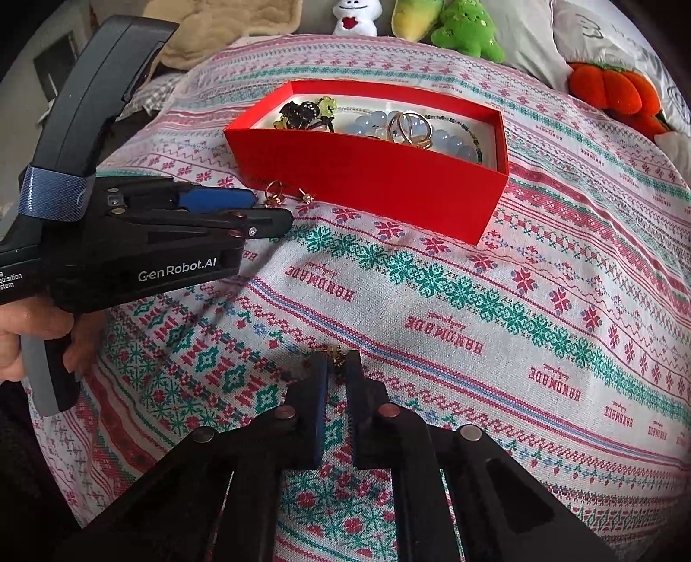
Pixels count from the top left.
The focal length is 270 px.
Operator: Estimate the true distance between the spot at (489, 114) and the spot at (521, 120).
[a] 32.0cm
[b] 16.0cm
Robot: [b]
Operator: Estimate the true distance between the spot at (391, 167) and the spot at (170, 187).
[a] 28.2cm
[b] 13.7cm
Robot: [b]
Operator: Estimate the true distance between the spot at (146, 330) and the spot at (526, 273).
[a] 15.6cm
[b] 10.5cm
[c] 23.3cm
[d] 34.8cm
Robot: [c]
